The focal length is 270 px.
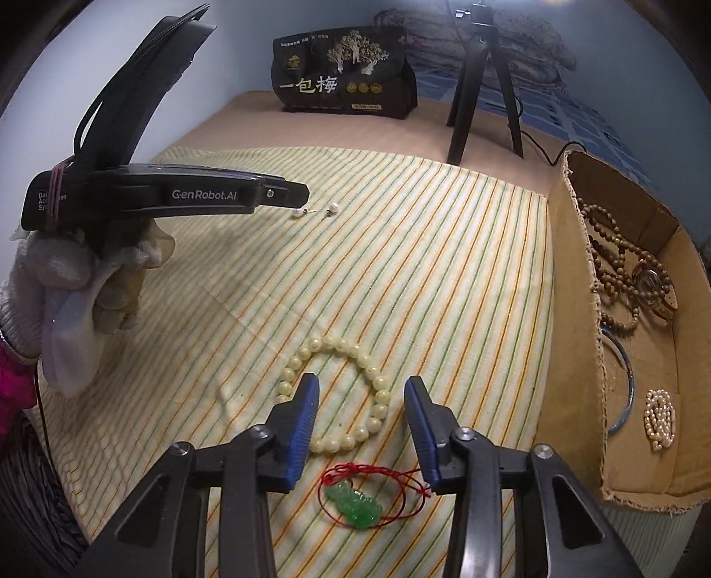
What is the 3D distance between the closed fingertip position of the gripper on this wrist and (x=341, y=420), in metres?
0.022

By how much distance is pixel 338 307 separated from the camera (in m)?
0.163

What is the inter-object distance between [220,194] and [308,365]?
9.9cm

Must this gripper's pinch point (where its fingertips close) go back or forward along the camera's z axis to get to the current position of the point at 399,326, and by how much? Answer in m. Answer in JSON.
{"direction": "forward", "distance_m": 0.024}

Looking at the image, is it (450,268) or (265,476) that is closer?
(265,476)

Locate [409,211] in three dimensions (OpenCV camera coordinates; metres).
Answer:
(0.040, -0.076, 0.204)

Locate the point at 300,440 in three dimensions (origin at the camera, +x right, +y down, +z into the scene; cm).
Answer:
(-1.9, 4.3, 8.0)

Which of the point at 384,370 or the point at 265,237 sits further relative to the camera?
the point at 265,237

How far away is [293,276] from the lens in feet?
0.583

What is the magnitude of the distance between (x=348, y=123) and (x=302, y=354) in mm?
340

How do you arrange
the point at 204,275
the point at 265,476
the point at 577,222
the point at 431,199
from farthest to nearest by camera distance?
the point at 431,199
the point at 204,275
the point at 577,222
the point at 265,476

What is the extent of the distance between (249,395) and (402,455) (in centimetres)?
8.8

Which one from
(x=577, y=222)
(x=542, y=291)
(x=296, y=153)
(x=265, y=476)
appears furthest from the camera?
(x=296, y=153)

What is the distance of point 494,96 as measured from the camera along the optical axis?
47.2cm

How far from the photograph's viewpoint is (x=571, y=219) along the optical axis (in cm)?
12.1

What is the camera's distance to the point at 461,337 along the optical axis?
146mm

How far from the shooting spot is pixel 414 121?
323mm

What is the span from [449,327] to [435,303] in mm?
17

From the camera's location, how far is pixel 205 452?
67 mm

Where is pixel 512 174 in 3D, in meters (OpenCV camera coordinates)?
(0.170, -0.147, 0.240)

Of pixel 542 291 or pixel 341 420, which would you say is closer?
pixel 341 420

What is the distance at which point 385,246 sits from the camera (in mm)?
185

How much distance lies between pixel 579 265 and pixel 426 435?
0.368 feet

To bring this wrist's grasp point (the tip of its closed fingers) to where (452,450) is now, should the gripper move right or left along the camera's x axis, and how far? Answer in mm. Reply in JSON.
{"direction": "right", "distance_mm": 28}

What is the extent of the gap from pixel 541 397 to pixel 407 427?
0.256 feet

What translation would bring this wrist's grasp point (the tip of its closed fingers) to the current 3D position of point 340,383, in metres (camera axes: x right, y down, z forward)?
(-0.010, 0.003, 0.010)

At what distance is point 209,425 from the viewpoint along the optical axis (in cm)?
13.0
